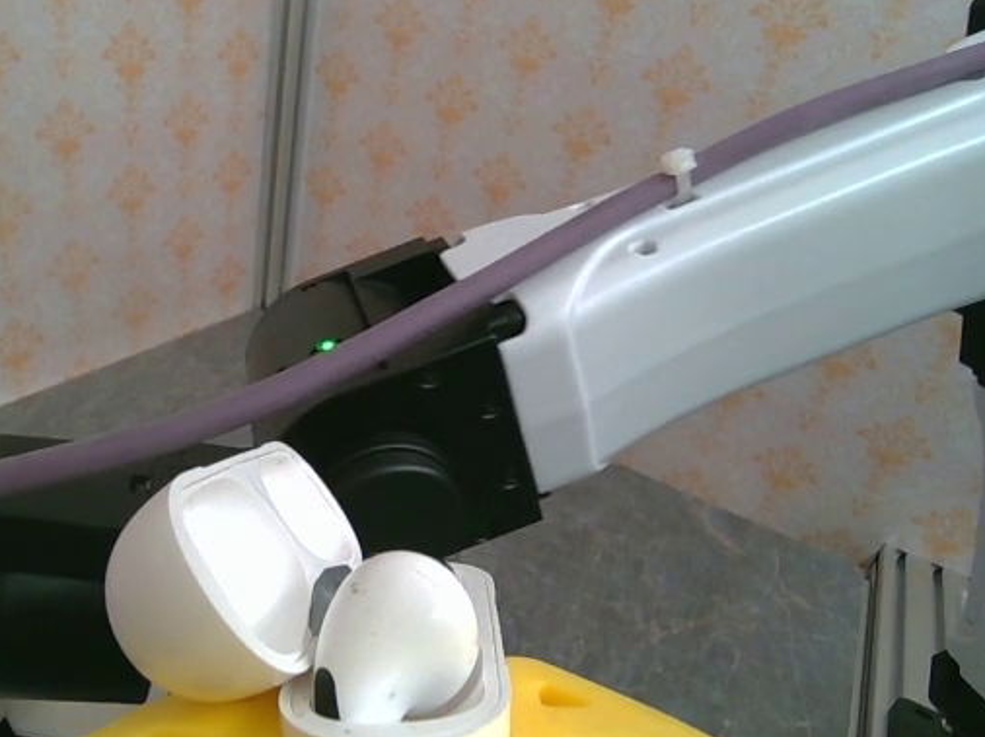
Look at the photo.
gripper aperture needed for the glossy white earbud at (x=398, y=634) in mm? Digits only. 15
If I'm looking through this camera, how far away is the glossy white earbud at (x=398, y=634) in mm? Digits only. 67
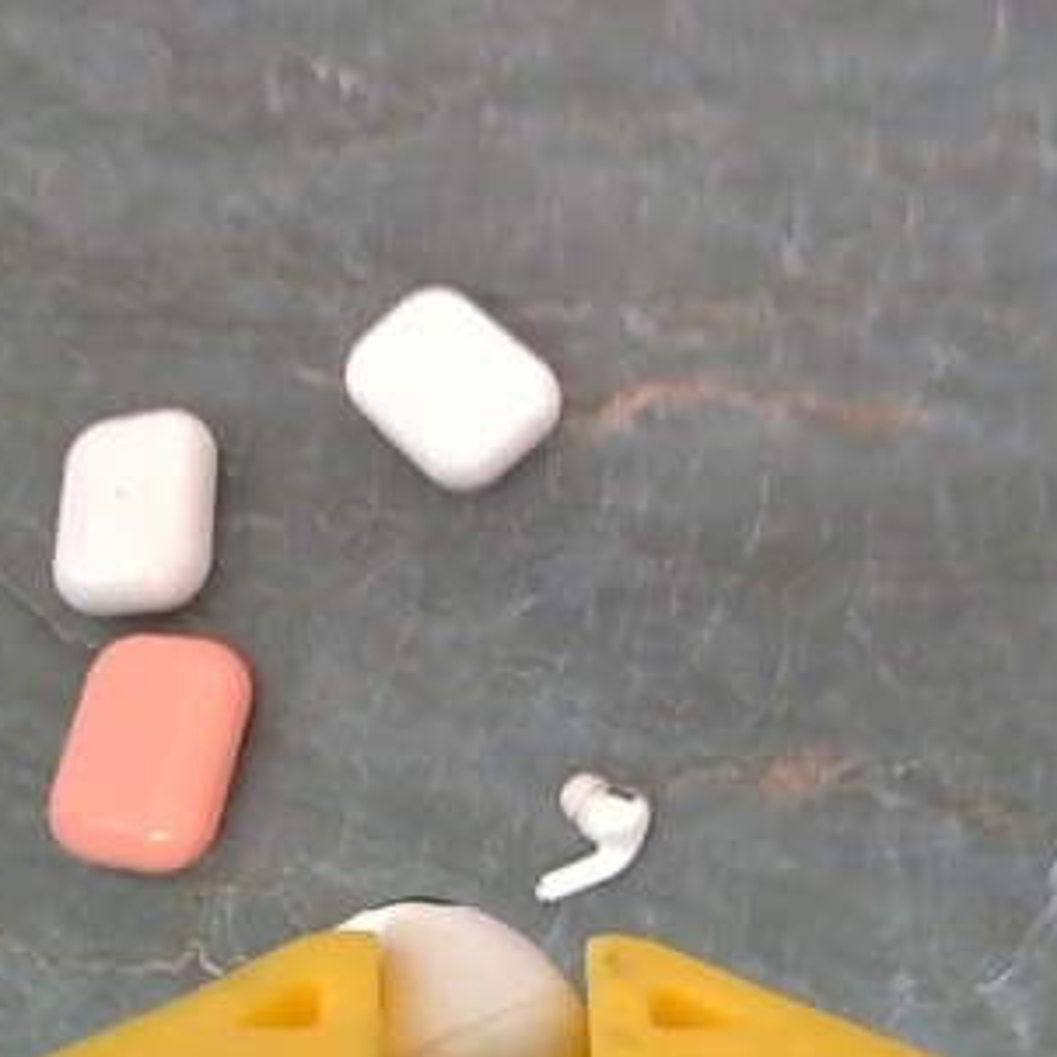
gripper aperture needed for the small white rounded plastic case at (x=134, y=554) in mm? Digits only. 43
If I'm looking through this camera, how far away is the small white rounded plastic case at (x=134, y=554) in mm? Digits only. 368
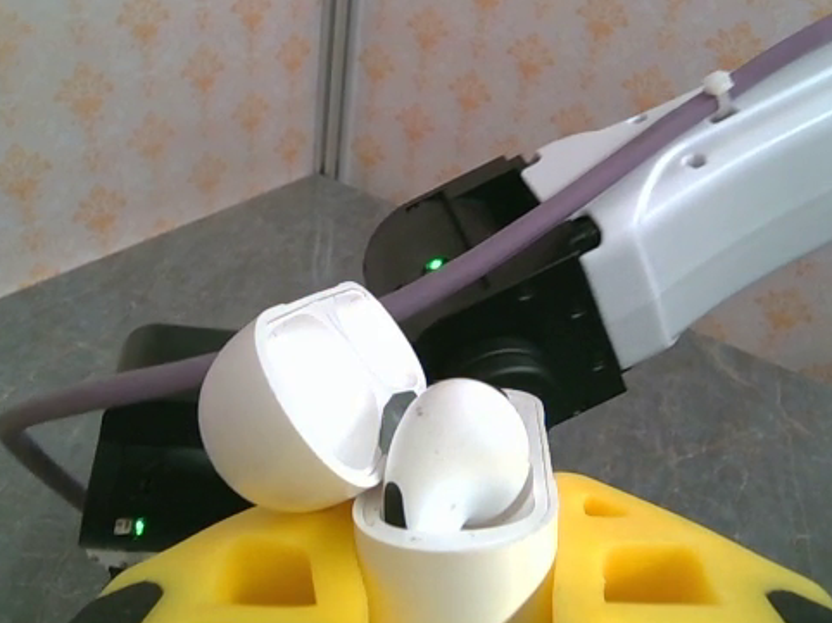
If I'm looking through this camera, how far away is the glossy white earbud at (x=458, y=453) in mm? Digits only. 67
